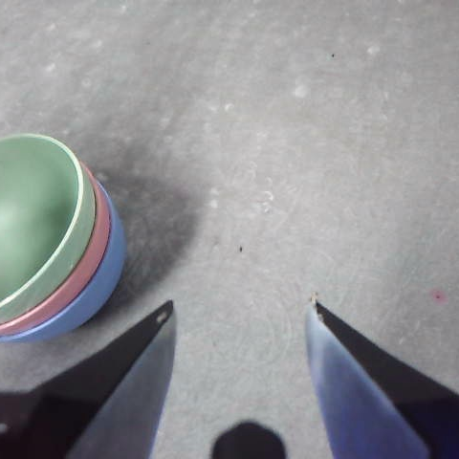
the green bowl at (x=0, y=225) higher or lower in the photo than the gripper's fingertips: higher
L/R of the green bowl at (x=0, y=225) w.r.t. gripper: left
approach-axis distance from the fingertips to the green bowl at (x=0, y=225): 23.6 cm
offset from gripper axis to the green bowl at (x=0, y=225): left: 20.8 cm, down: 6.1 cm
